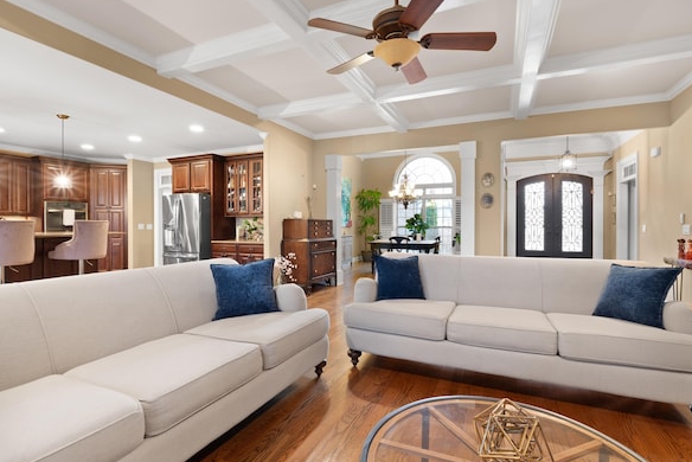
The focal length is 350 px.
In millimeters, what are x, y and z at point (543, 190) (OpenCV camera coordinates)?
(4436, -910, 7958)

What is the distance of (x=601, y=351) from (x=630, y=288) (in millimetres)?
560

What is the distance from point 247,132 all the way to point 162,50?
6.64ft

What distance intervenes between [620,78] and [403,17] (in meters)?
3.60

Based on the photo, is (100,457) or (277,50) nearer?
(100,457)

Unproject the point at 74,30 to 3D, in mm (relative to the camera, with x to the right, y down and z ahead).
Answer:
(-2223, -1637, 2873)

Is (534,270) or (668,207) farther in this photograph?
(668,207)

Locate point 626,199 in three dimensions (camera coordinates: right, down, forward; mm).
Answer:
(5186, -573, 6561)

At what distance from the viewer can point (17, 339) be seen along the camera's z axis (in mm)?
1512

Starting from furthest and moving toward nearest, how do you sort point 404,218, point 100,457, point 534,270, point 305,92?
1. point 404,218
2. point 305,92
3. point 534,270
4. point 100,457

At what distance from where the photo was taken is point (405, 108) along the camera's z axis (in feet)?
16.7

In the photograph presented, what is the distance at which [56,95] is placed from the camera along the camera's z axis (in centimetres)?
390

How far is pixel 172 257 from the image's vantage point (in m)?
6.16

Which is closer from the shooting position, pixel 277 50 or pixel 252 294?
pixel 252 294

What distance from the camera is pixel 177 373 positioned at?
1.52m

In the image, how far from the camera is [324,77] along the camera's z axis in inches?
159

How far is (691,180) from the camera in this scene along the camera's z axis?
401 centimetres

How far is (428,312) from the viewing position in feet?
8.31

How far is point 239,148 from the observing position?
6663 mm

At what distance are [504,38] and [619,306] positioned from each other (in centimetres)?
248

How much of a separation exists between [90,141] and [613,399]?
305 inches

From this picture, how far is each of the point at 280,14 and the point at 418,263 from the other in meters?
2.26

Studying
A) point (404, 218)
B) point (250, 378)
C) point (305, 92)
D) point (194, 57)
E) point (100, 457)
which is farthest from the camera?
point (404, 218)
